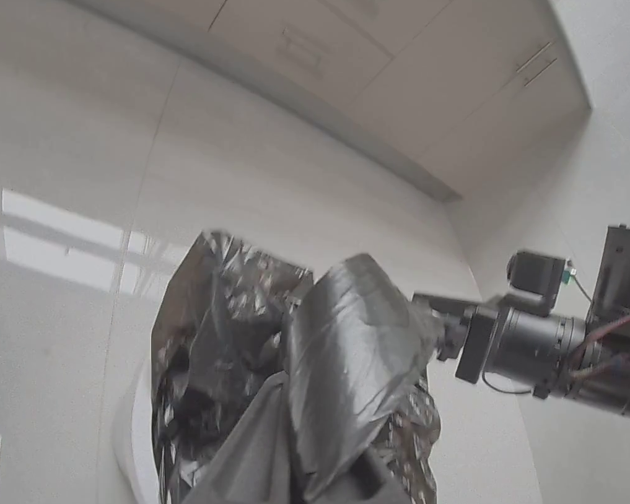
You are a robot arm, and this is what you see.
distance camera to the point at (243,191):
25.4 in.
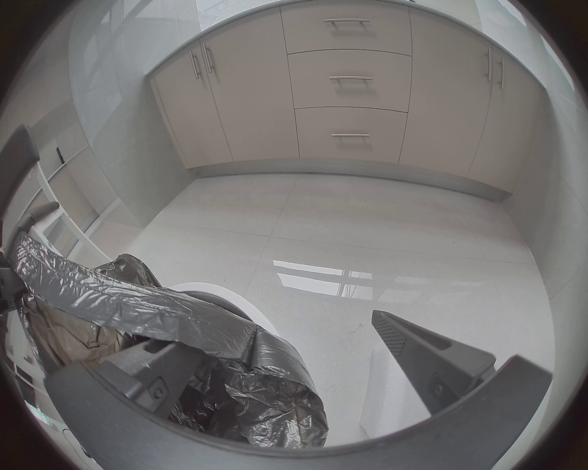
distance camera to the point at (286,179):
31.3 in.
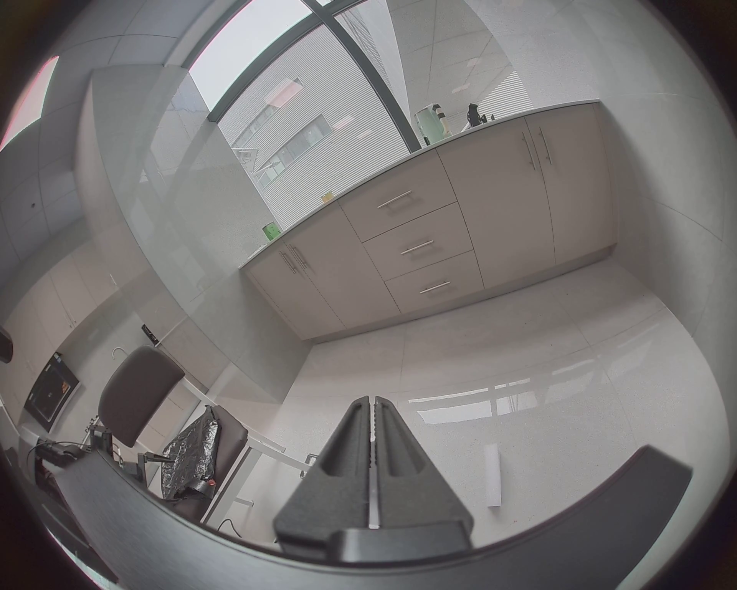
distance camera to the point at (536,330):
26.3 in.
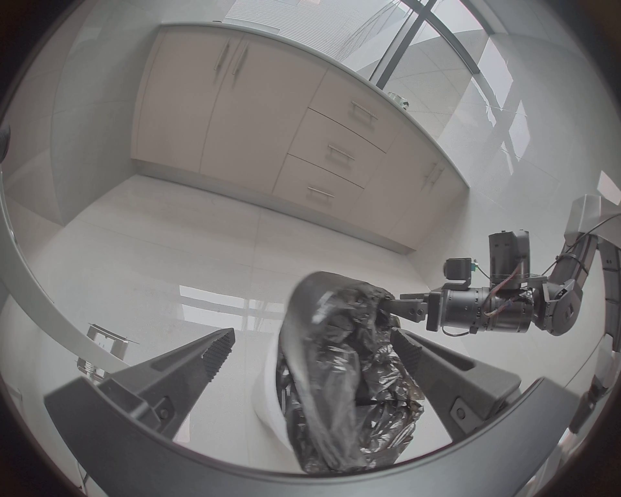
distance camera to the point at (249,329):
15.9 in.
